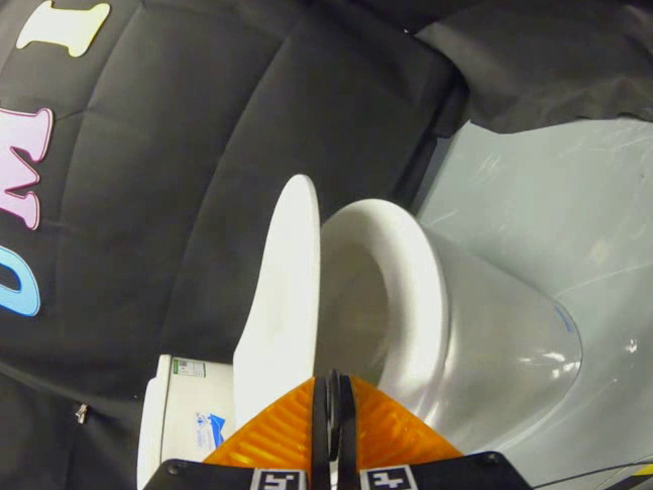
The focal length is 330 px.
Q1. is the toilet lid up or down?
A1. up

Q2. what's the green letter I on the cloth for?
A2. the I is pale yellow, not green

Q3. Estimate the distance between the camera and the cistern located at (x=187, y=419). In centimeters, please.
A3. 43.6 cm

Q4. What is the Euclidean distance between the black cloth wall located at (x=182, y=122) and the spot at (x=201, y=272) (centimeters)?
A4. 48.7 cm

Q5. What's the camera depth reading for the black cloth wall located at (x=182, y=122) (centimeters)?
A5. 68.2 cm

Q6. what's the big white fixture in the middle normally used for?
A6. It's a toilet, used for disposing of human waste by flushing it away.

